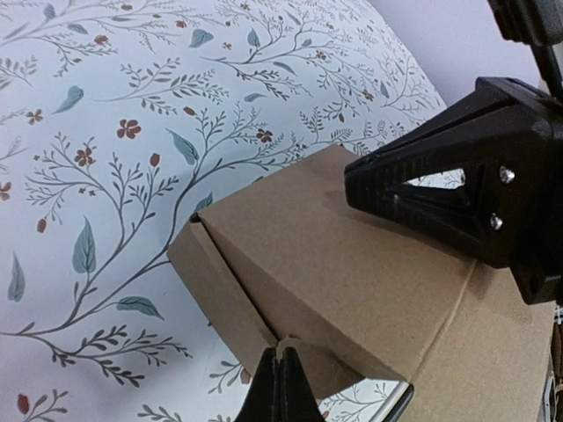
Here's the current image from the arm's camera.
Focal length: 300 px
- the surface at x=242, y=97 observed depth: 23.8 cm
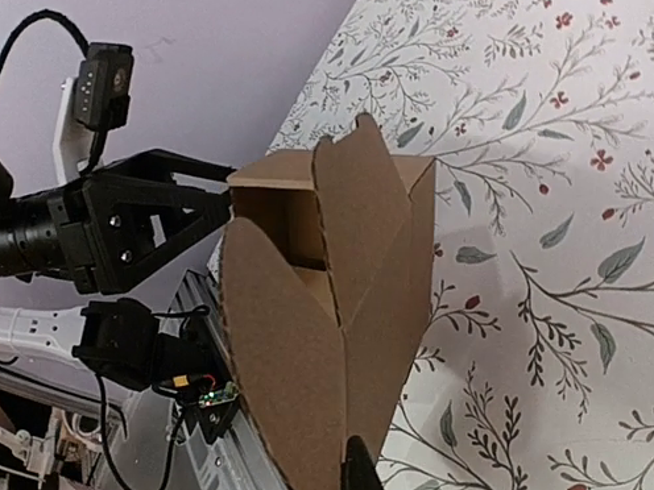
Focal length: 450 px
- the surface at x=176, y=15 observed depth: 54.9 cm
